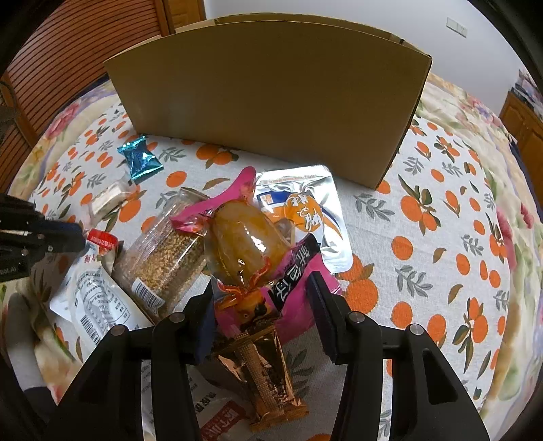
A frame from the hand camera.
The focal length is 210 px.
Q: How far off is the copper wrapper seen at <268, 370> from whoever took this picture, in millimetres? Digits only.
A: 82
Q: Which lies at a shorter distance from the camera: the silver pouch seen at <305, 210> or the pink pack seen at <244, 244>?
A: pink pack
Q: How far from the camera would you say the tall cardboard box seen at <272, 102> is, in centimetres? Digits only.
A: 13.3
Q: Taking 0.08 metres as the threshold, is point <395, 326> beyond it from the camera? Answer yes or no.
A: yes
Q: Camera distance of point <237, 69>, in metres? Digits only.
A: 0.115
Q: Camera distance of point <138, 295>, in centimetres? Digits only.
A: 10.8
